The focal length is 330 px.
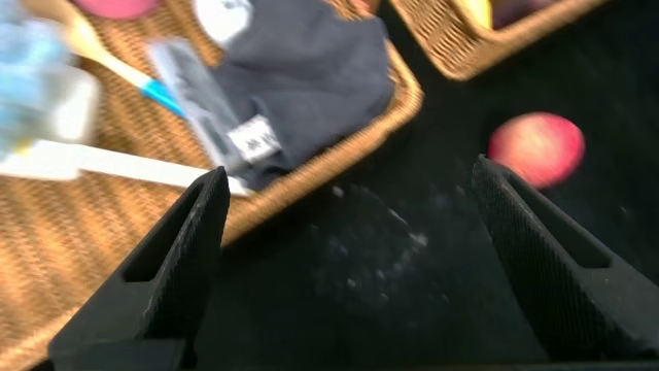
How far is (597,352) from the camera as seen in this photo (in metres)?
0.07

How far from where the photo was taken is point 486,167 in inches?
4.47

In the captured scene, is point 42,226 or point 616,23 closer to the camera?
point 42,226

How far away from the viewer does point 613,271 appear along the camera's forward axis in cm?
7.3

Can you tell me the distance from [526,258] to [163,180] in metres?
0.23

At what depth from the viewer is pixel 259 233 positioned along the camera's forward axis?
0.902 ft

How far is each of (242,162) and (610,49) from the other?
1.657ft

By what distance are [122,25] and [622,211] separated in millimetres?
546

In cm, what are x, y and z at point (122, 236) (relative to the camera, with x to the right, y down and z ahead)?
(-15.0, 3.9, 24.6)

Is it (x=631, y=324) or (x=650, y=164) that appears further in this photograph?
(x=650, y=164)

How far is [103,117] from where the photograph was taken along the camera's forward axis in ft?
0.86

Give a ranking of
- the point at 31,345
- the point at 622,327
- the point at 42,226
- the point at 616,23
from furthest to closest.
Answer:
the point at 616,23 > the point at 42,226 > the point at 31,345 > the point at 622,327

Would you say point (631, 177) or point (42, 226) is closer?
point (42, 226)

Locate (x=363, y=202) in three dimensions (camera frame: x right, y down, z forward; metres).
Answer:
(0.037, 0.017, 0.303)

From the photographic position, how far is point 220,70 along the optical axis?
284 mm

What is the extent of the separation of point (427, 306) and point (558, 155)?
0.18 m

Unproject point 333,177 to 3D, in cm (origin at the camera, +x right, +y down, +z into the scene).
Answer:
(0.9, -0.6, 30.3)

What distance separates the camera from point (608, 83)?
0.42 meters

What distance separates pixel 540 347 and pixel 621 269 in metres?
0.30

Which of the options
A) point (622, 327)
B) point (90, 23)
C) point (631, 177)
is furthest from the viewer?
point (631, 177)

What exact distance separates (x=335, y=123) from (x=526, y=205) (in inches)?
6.70

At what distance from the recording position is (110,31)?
11.06 inches

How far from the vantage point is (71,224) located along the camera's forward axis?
0.24m
